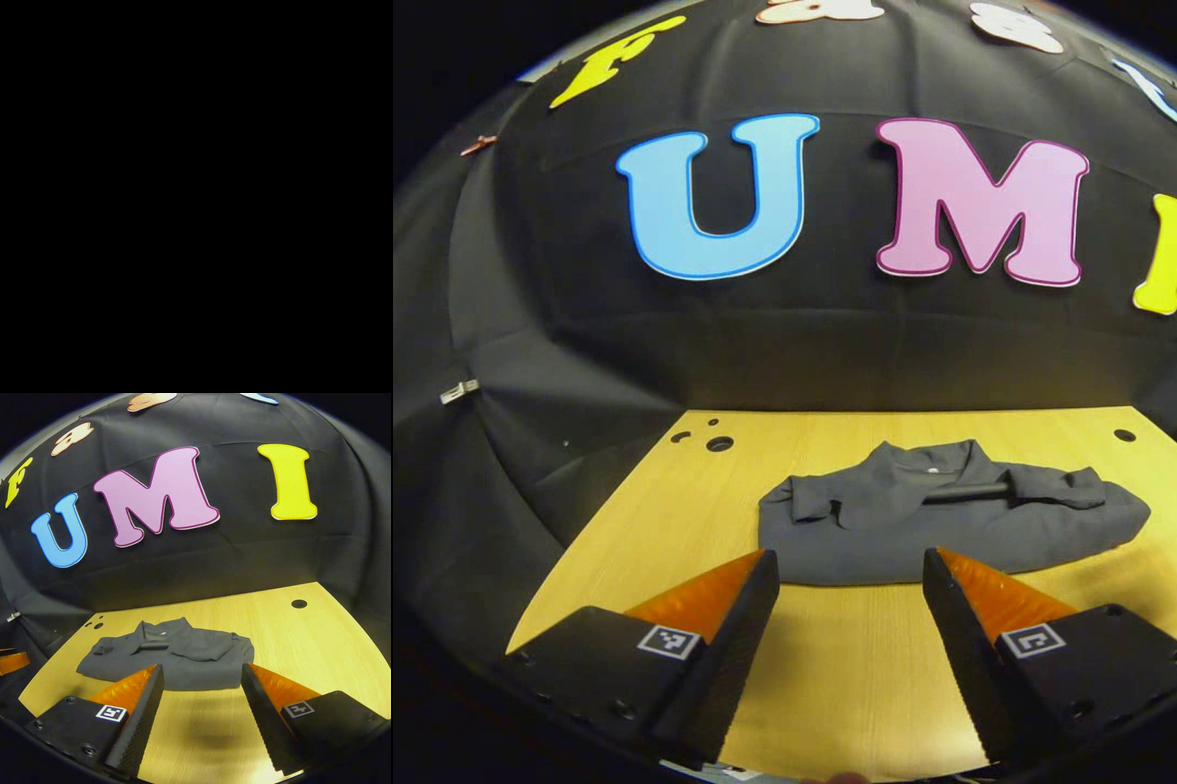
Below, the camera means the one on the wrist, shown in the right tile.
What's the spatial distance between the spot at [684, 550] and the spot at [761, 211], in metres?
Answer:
~0.551 m
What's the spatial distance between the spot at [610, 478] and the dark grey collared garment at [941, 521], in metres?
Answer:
~0.746 m
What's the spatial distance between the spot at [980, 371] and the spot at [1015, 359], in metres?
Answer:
~0.074 m
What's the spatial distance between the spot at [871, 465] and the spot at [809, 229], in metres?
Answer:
~0.427 m
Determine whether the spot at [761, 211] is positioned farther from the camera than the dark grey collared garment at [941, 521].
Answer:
Yes
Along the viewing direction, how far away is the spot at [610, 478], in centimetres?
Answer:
~77.2 cm
